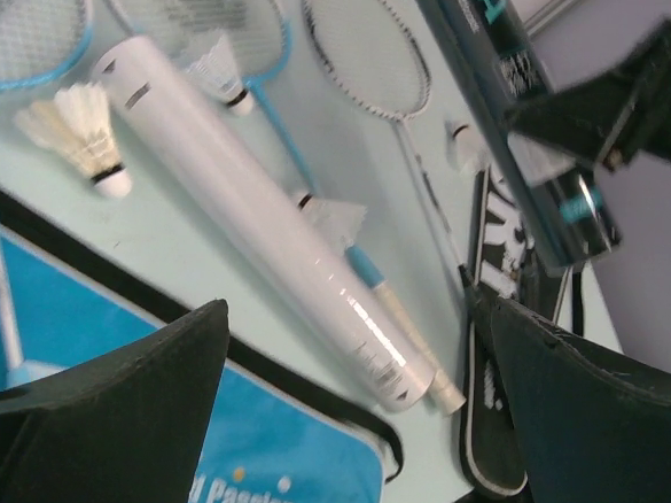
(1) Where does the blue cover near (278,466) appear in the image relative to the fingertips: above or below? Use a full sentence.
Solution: In the image, the blue cover near (278,466) is below the fingertips.
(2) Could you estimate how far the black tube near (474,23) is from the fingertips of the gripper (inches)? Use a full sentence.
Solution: Measured from the fingertips, the black tube near (474,23) is 11.1 in away.
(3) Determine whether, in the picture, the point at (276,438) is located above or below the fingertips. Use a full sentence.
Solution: The point at (276,438) appears below the fingertips in the picture.
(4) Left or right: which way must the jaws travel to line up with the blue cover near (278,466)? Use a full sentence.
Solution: To grasp the blue cover near (278,466), the jaws have to slide left.
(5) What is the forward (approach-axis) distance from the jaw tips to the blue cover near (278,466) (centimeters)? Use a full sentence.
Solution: The gripper's remaining advance to be level with the blue cover near (278,466) is 1.9 cm.
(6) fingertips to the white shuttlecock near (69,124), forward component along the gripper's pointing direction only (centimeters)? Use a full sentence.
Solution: Along the gripper's pointing direction, the white shuttlecock near (69,124) lies ahead of the fingertips by 19.8 cm.
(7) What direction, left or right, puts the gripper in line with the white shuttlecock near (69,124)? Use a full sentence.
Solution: The white shuttlecock near (69,124) is positioned to the gripper's left.
